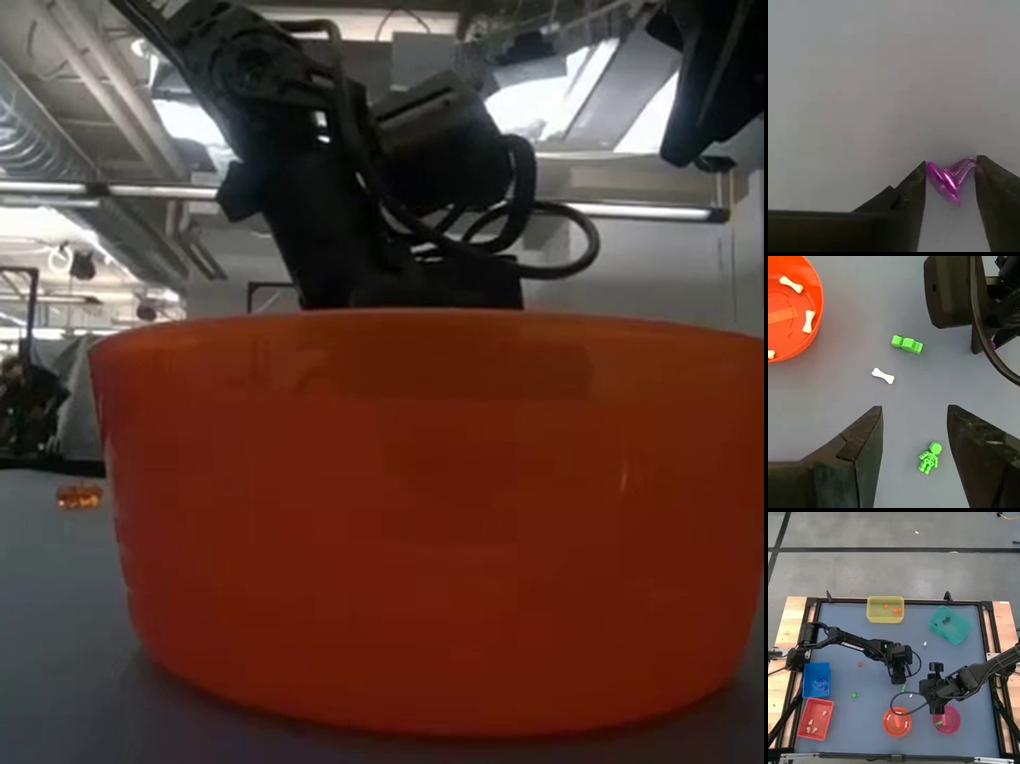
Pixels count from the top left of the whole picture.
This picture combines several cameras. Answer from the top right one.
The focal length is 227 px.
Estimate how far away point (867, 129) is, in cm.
10.5
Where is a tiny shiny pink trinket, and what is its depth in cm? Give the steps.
Pixel: (946, 179)
Endpoints: (951, 166), (955, 203)
Size in the image = √((955 - 951)² + (203 - 166)²) = 37 px
Physical size ≈ 1.7 cm
Depth = focal length · physical size / size in the image = 227 · 1.7 / 37 = 10.4 cm
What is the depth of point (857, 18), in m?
0.110
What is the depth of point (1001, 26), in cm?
10.9
